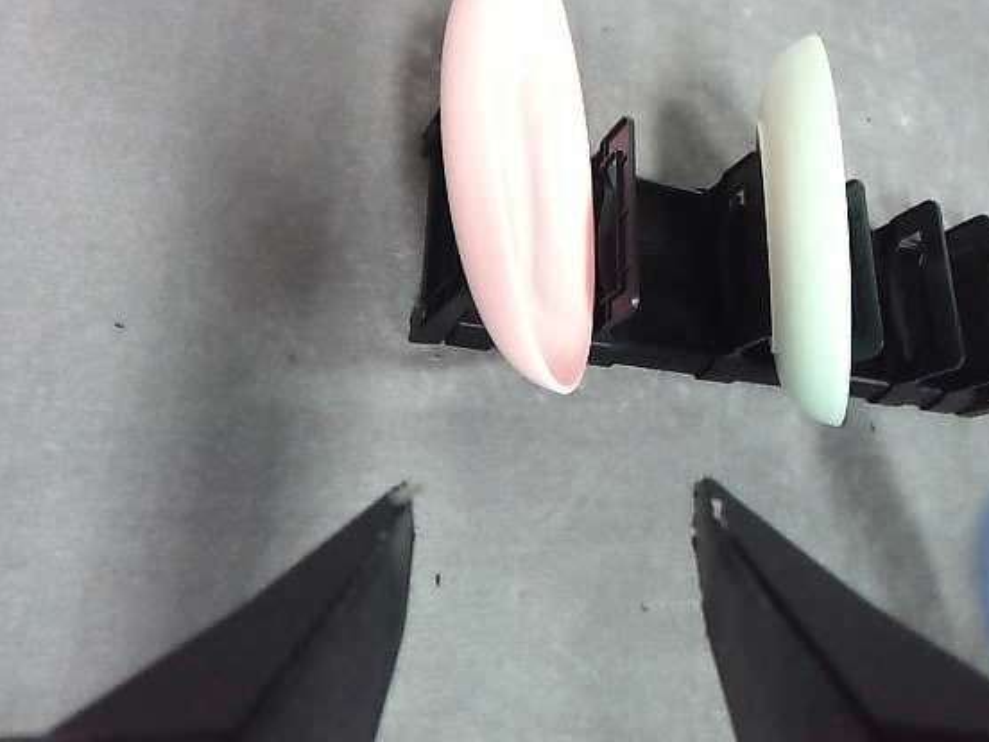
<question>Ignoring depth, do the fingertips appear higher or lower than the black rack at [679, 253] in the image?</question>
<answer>lower</answer>
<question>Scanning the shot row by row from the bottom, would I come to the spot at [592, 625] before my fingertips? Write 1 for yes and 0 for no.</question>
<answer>1</answer>
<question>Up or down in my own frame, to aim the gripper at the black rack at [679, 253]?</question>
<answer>down</answer>
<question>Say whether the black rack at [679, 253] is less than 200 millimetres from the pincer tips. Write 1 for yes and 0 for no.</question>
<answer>0</answer>
